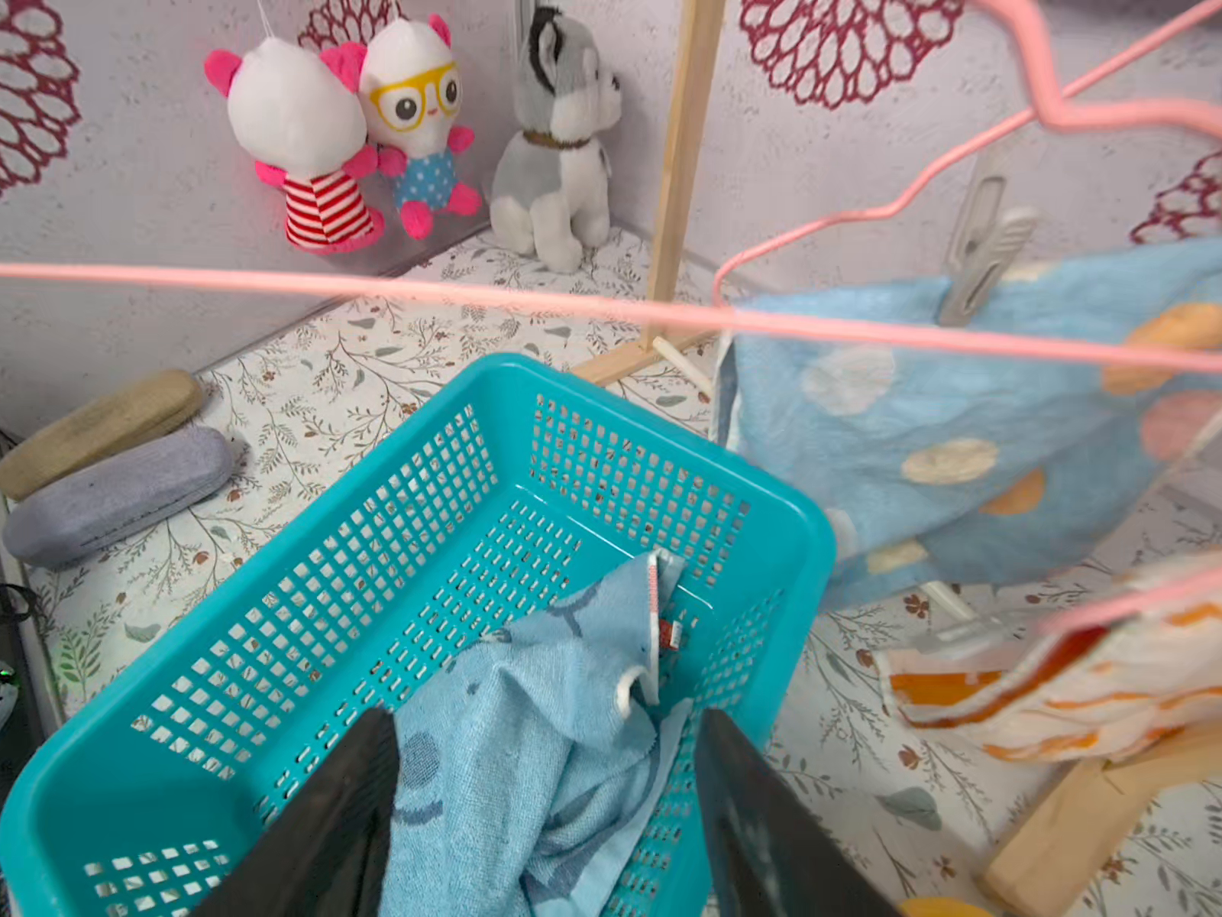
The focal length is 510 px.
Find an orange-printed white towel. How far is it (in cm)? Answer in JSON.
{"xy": [1101, 689], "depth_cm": 18.5}
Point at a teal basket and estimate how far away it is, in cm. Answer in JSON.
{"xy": [531, 479], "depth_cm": 42.8}
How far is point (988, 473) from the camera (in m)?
0.294
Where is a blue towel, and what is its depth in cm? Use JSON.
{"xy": [536, 756], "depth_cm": 26.6}
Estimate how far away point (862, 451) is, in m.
0.294
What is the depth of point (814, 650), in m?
0.351
